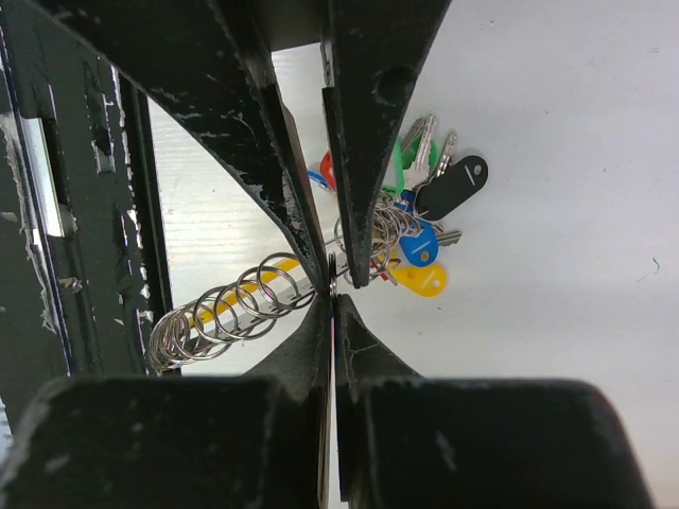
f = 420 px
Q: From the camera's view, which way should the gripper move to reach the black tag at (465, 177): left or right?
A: right
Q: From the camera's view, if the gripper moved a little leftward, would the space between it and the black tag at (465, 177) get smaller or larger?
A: larger
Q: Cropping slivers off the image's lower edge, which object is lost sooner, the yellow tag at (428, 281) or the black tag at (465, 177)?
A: the yellow tag
